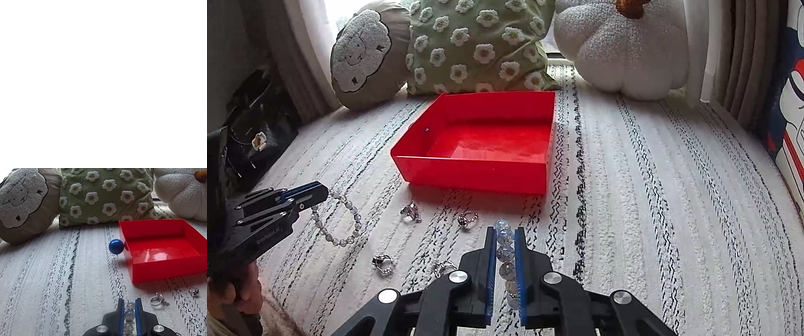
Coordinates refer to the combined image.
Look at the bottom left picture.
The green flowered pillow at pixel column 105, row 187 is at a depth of 17 inches.
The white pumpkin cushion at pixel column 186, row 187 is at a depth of 16 inches.
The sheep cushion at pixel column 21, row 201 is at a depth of 16 inches.
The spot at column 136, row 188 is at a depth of 17 inches.
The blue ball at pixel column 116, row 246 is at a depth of 11 inches.
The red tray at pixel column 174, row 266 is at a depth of 9 inches.
